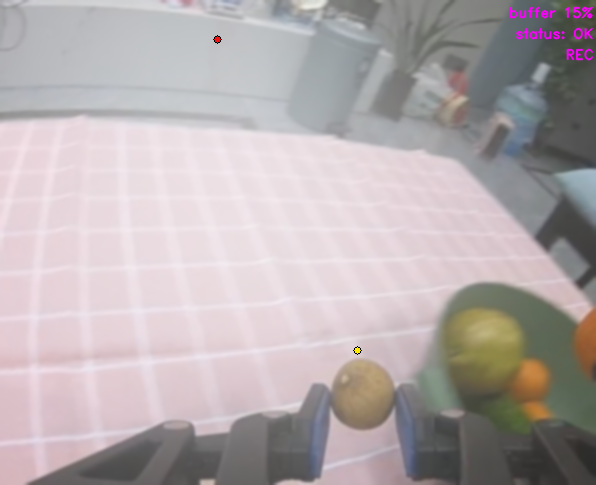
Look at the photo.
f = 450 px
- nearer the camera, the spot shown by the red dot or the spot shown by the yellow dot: the spot shown by the yellow dot
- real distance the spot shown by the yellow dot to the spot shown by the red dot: 150.0 centimeters
